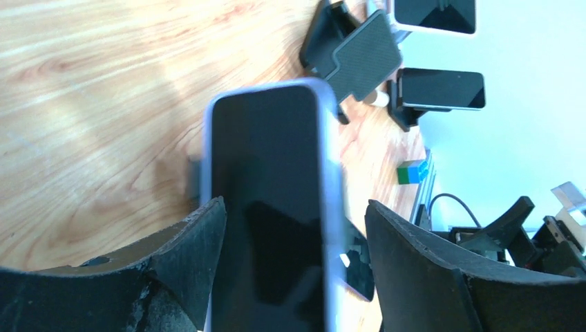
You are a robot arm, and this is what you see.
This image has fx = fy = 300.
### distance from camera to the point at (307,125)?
Close to 14.1 centimetres.

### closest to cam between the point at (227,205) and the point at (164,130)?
That's the point at (227,205).

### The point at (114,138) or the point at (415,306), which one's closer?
It's the point at (415,306).

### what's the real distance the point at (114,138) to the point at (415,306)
Roughly 16.2 centimetres in a straight line.

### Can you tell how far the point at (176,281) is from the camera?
The camera is 8.6 centimetres from the point at (176,281).

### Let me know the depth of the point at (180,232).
Approximately 9.6 centimetres.

